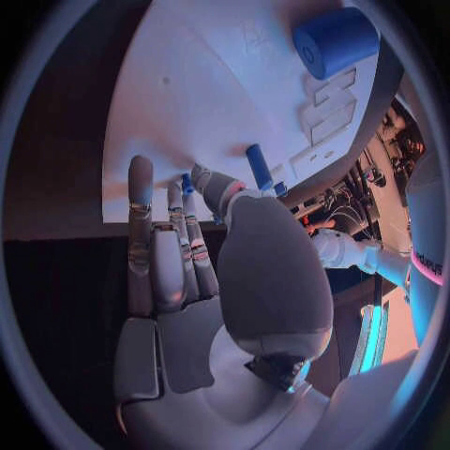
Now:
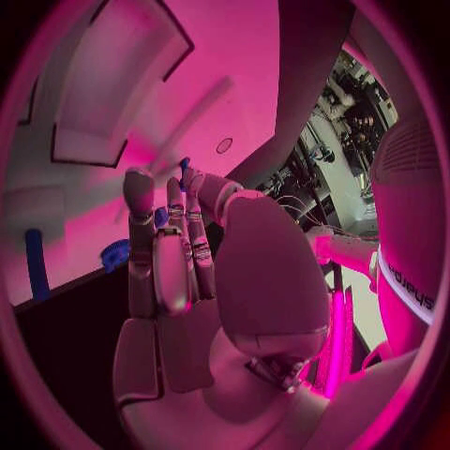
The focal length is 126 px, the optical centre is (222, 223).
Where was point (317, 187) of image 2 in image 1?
[370, 205]
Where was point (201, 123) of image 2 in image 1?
[327, 141]
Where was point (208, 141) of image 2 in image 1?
[324, 151]
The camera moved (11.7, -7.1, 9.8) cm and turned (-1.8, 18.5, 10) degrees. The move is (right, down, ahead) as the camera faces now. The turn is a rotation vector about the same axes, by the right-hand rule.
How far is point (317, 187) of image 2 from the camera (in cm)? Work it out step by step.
Same point in image 1: (370, 205)
Lens distortion: too large to triangulate
Depth by eye ≈ 51.1 cm
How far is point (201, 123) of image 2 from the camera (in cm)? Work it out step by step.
Same point in image 1: (327, 141)
Lens distortion: too large to triangulate
Depth by eye ≈ 9.5 cm
